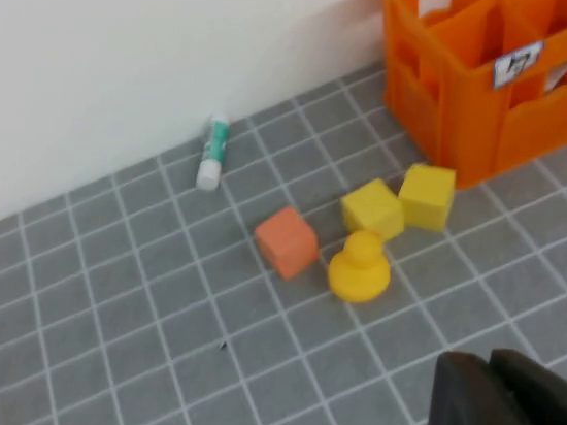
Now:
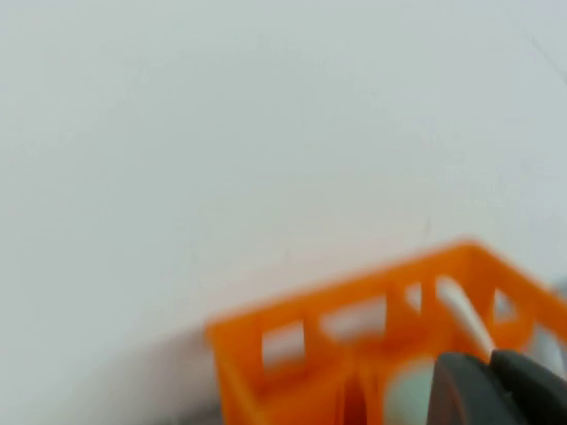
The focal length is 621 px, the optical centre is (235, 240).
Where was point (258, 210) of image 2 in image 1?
out of view
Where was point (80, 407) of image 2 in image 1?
[270, 68]
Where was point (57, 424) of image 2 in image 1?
[254, 83]
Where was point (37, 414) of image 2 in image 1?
[240, 75]
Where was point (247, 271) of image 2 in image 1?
out of view
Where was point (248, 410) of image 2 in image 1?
[417, 33]
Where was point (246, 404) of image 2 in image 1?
[415, 30]
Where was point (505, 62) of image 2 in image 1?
out of view
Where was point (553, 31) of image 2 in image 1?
out of view
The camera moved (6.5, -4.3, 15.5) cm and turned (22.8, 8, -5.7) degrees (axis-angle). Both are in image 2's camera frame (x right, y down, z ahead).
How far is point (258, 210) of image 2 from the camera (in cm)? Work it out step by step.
Match in image 1: out of view, so can't triangulate
Depth by eye ~ 42.2 cm
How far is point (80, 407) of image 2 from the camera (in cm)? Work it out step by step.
Match in image 1: (270, 68)
Lens distortion: small
With the camera's turn undone = (270, 68) rotated by (-22.8, -8, 5.7) degrees = (187, 320)
Disparity in x = 187 - 80 = 107 px
Pixels from centre = 187 - 235 = -48 px
Depth = (focal length * move right - pixels from centre * move ahead) / disparity = (621 * 6.5 - (-48) * 15.5) / 107 = (4036.5 - (-744)) / 107 = 4780.5 / 107 = 44.7 cm
